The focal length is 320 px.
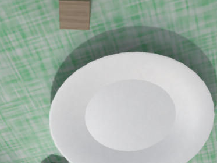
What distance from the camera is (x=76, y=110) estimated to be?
1.339 feet

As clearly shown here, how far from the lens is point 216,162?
474mm

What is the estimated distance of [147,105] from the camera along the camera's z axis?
0.411m

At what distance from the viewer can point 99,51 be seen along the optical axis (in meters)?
0.374

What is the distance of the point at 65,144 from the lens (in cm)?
42.6

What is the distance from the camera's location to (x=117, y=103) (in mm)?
408
